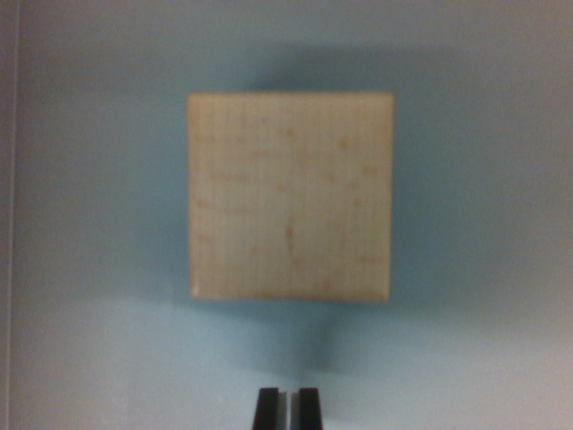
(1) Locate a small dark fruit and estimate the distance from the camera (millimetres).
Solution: Can't see any small dark fruit
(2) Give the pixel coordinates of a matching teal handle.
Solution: Not in the image
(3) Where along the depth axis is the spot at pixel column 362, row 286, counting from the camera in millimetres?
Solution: 116
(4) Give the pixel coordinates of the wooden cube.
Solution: column 290, row 196
